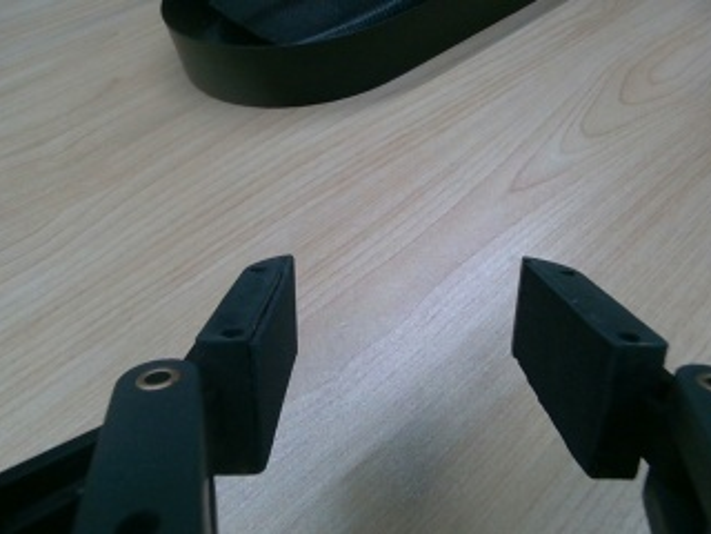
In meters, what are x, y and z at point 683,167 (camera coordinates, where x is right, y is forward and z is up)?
(0.124, 0.180, 0.037)

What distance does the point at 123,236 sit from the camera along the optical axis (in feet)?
0.627

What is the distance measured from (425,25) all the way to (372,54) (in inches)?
1.26

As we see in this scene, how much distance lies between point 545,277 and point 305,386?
0.079m

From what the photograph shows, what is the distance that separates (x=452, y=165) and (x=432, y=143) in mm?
17

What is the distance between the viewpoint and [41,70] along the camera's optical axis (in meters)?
0.295

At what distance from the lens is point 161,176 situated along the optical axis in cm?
21.3

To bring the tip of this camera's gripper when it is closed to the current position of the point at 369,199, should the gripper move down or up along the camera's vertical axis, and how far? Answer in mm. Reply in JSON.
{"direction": "up", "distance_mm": 34}

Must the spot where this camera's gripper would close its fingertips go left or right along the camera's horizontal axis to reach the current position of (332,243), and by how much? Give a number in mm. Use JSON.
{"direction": "left", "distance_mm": 19}

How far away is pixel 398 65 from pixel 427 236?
109mm

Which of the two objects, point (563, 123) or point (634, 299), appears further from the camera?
point (563, 123)

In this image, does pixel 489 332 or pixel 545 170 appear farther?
pixel 545 170

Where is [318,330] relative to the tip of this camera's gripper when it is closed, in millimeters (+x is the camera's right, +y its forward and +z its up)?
(-22, 40, -12)

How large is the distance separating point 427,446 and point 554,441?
0.107 feet

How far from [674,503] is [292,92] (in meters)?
0.215

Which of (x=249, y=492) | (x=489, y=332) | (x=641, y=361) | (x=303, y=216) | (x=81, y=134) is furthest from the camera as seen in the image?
(x=81, y=134)

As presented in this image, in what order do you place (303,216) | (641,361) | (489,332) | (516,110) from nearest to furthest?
1. (641,361)
2. (489,332)
3. (303,216)
4. (516,110)

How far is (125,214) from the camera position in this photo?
0.200 metres

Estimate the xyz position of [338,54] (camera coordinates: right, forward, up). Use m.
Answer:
(-0.008, 0.219, 0.097)

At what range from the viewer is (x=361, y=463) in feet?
0.412

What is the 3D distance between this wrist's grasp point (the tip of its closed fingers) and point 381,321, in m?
0.041

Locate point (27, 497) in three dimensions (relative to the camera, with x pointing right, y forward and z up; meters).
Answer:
(-0.041, 0.061, -0.029)

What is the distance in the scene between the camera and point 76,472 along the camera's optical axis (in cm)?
6.5

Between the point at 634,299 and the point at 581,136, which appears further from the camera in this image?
the point at 581,136

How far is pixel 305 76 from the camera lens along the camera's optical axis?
0.224m

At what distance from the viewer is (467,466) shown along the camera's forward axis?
0.122 meters

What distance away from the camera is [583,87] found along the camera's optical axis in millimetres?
219
